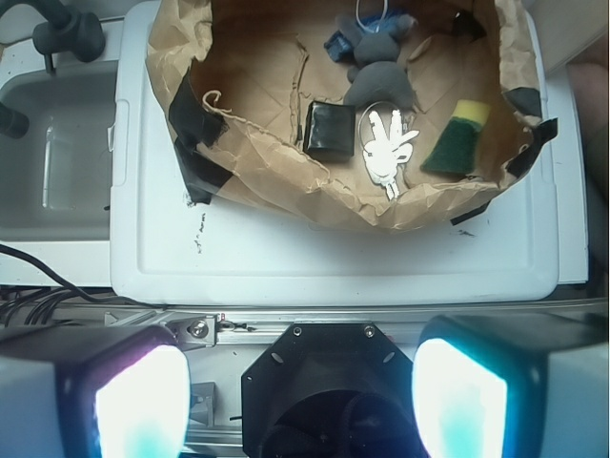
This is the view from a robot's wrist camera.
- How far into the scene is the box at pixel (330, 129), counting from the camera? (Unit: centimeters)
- Approximately 26.7 centimetres.
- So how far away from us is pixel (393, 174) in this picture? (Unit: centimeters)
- Approximately 28.7 centimetres.
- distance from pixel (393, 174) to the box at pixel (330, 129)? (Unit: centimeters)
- Approximately 7.2 centimetres.
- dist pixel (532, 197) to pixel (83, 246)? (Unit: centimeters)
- Approximately 43.6 centimetres.
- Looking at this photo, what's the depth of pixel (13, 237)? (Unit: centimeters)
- Approximately 31.3 centimetres.
